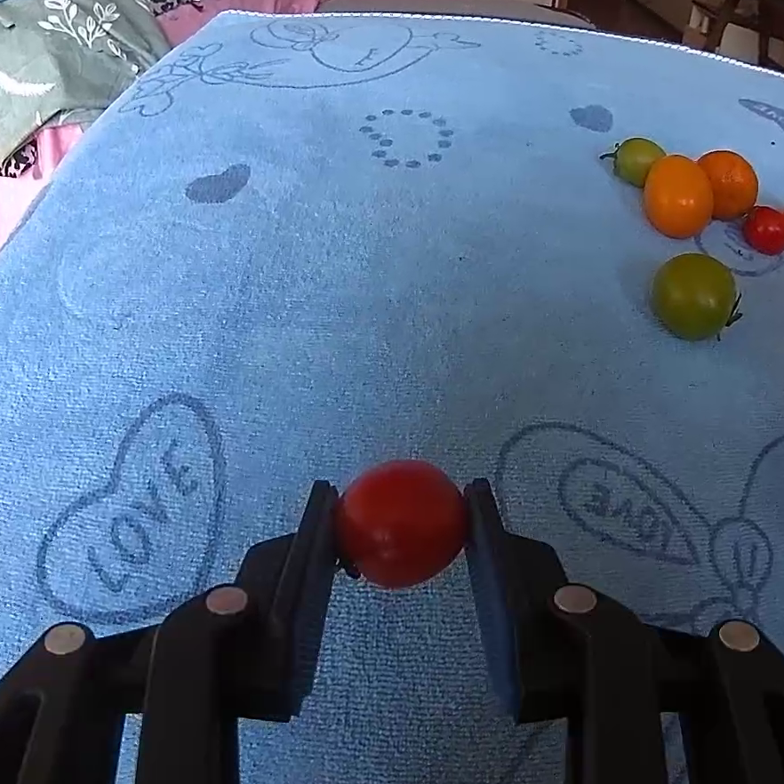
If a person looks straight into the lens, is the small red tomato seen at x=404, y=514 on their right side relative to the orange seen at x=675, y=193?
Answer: Yes.
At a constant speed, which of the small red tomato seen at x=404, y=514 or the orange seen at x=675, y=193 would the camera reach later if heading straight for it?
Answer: The orange.
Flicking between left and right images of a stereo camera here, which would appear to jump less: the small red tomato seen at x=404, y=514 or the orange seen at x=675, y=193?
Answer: The orange.
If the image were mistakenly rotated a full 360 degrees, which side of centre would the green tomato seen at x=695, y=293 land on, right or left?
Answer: Right.
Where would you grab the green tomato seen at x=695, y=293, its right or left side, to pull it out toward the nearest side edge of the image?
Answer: Right.
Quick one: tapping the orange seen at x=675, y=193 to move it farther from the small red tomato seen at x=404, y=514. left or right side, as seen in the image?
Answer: Left.
